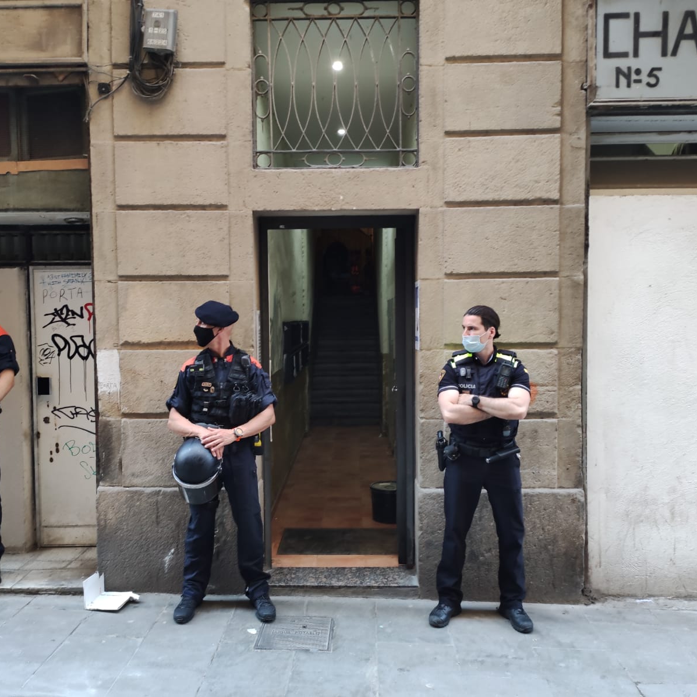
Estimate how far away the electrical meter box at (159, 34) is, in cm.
458.6
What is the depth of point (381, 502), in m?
6.05
